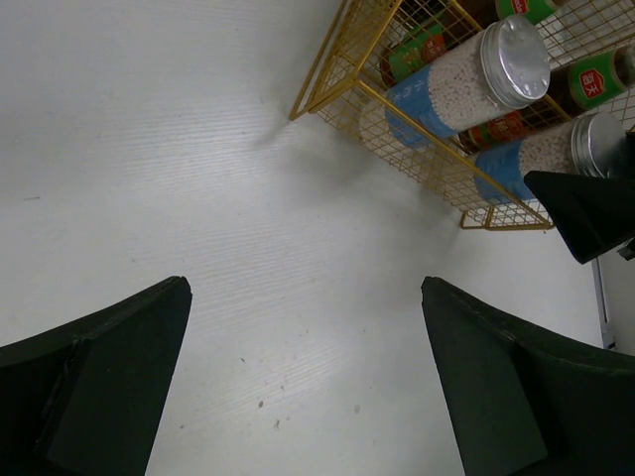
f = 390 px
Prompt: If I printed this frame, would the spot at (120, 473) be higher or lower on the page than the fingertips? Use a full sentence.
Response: The spot at (120, 473) is lower in the frame.

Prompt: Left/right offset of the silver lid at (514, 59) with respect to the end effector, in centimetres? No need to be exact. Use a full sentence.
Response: The side-to-side move that centers the gripper on the silver lid at (514, 59) is 13 cm right.

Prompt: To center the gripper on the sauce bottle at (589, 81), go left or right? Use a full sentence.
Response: Relative to my fingers, the sauce bottle at (589, 81) is on my right.

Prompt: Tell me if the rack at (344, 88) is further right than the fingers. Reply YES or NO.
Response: YES.

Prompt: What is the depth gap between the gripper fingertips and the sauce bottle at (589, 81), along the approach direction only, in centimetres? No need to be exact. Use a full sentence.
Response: To be level with the sauce bottle at (589, 81), the gripper must still advance 21 cm.

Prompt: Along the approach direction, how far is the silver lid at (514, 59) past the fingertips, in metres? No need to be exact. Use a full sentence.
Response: The fingertips would come level with the silver lid at (514, 59) after a forward move of 0.16 m.

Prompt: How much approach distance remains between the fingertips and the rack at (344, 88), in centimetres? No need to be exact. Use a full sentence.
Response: The forward offset of the rack at (344, 88) from the gripper's fingertips along the approach axis is 18 cm.

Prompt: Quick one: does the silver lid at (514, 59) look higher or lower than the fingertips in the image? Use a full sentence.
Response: The silver lid at (514, 59) is higher in the image.

